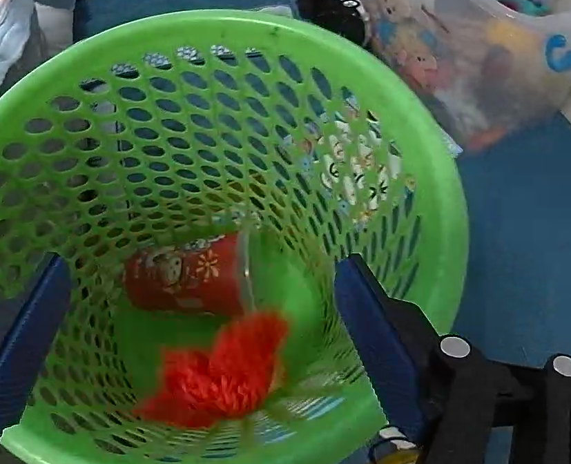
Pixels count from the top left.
- Which is nearest the camera out of the green basket @ (191, 255) and the point at (563, 204)?
- the green basket @ (191, 255)
- Which sits further from the lens, the toy bin @ (544, 34) or the point at (47, 294)?
- the toy bin @ (544, 34)
- How far is it from the point at (47, 294) over to the toy bin @ (544, 34)?
- 48.6 cm
